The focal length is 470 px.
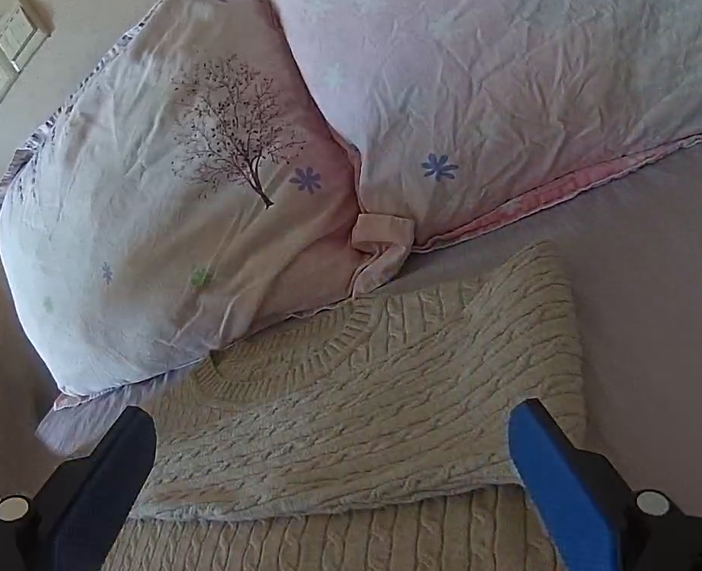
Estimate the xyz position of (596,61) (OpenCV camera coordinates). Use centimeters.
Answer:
(16.3, -14.6, 25.4)

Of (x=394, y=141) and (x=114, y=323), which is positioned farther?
(x=114, y=323)

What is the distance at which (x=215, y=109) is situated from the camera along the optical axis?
0.372 metres

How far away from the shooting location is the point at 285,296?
1.347ft

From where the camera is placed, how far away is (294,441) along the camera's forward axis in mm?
298

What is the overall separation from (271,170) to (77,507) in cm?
35.0

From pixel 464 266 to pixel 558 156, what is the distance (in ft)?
0.360

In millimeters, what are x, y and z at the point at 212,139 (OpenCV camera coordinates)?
(-118, -125, 377)

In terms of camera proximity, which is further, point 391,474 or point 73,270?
point 73,270

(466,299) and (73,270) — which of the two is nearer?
(466,299)

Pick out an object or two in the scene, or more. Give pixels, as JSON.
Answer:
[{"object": "cream cable-knit sweater", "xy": [334, 546]}]

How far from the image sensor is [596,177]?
12.55 inches

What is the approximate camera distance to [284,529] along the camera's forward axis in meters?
0.242

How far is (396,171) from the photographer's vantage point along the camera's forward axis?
1.142 ft

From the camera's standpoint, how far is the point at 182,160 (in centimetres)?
38.8

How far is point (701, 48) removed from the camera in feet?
0.746

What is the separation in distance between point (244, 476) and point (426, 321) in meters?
0.163

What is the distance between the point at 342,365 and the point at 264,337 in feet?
0.413
